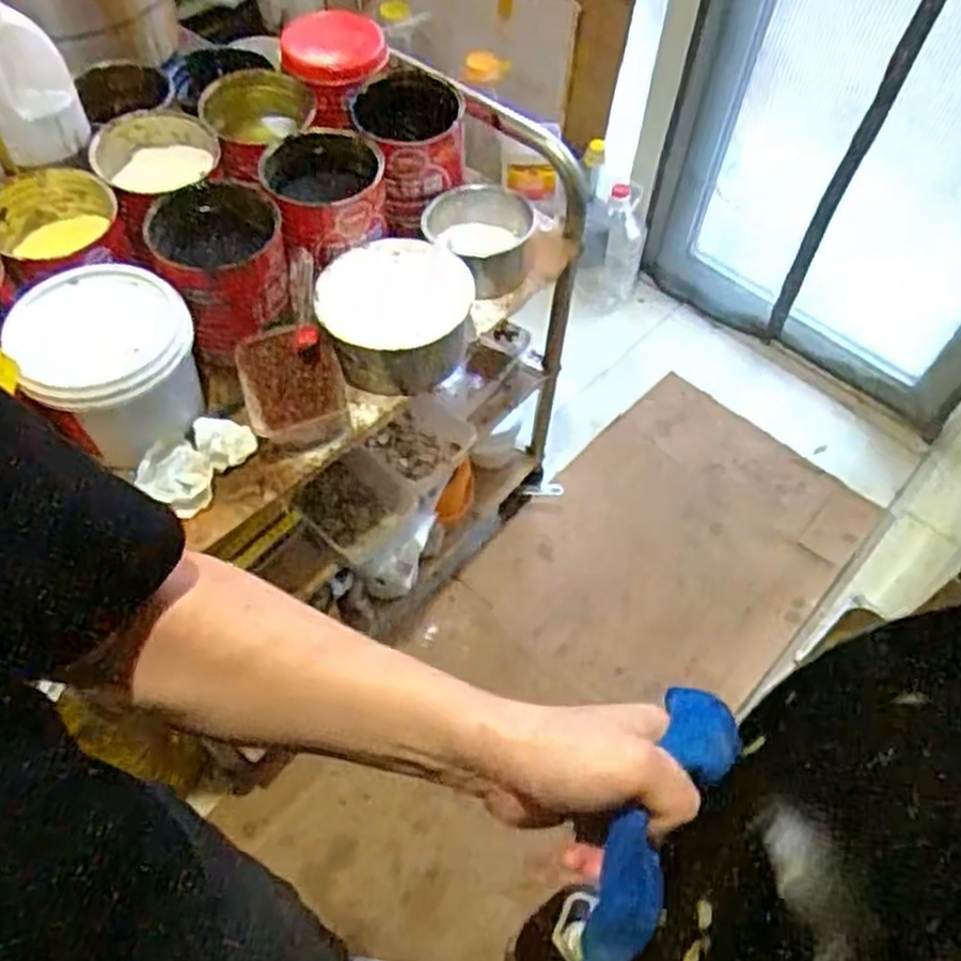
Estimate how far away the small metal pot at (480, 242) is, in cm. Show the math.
Edge pixels: (478, 183), (478, 300)
True span: about 15.7 cm
Span in pixels = 300 - 183 = 117 px
Focal length: about 820 px
Distance = focal length * true span / span in pixels = 820 * 15.7 / 117 = 110.0 cm
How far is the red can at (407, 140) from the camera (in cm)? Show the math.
Edge pixels: (368, 82), (419, 235)
True span: about 21.0 cm
Span in pixels = sqrt((419 - 368)^2 + (235 - 82)^2) = 161 px
Distance = focal length * true span / span in pixels = 820 * 21.0 / 161 = 107.0 cm
